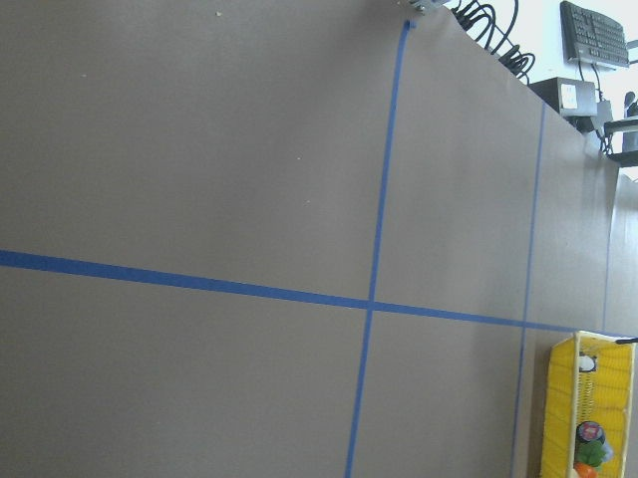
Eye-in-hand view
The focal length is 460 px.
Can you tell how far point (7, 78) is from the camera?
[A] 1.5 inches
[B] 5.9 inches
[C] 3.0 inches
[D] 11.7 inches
[D] 11.7 inches
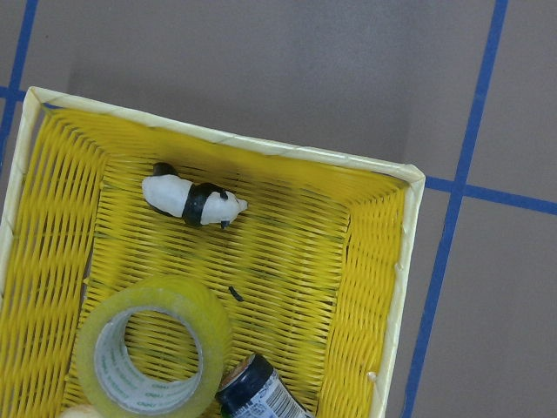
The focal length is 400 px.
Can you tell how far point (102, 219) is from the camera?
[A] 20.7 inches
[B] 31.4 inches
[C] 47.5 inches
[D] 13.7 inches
[D] 13.7 inches
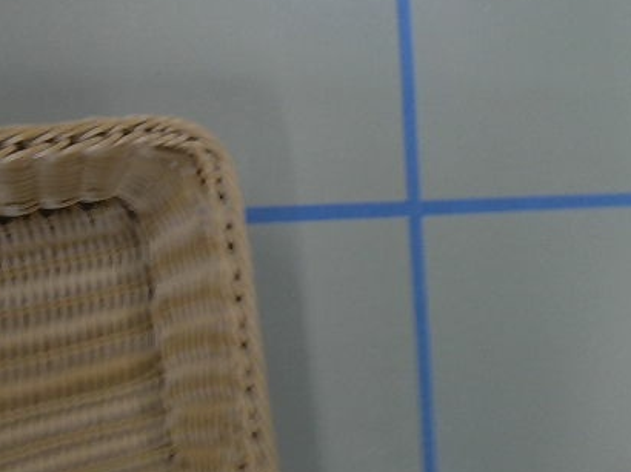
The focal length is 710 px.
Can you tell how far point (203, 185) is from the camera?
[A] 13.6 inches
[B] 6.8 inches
[A] 13.6 inches
